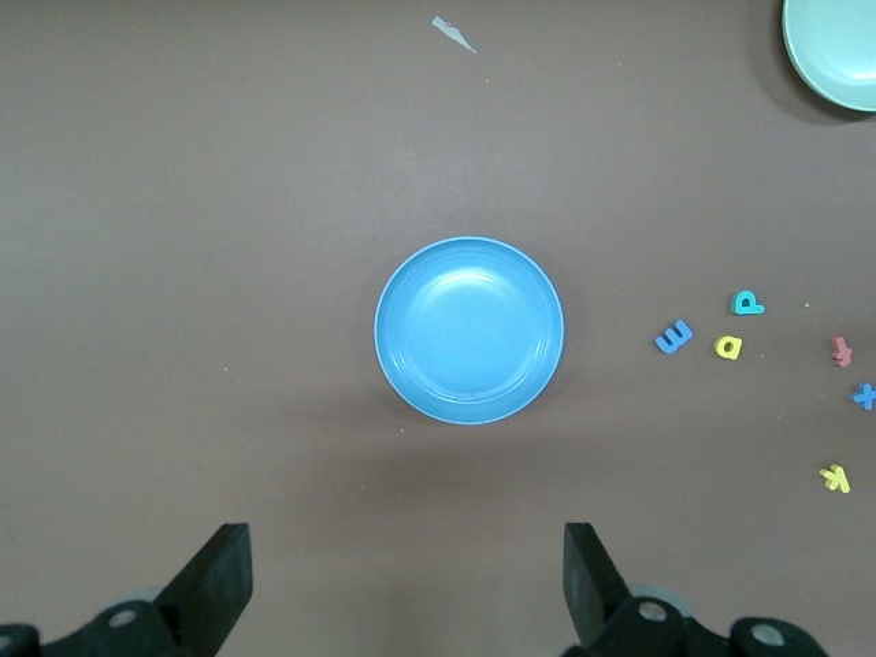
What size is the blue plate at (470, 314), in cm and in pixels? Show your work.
Actual size ≈ 19.7 cm
Edge pixels: (374, 330), (563, 330)
Size in pixels = 563 - 374 = 189 px
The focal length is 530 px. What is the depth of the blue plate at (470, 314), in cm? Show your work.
Distance from the camera = focal length · actual size / size in pixels = 530 · 19.7 / 189 = 55.2 cm
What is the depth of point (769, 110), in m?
0.547
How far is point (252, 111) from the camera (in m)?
0.546
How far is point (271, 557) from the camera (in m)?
0.610
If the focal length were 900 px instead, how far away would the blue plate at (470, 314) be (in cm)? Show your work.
Distance from the camera = focal length · actual size / size in pixels = 900 · 19.7 / 189 = 93.8 cm
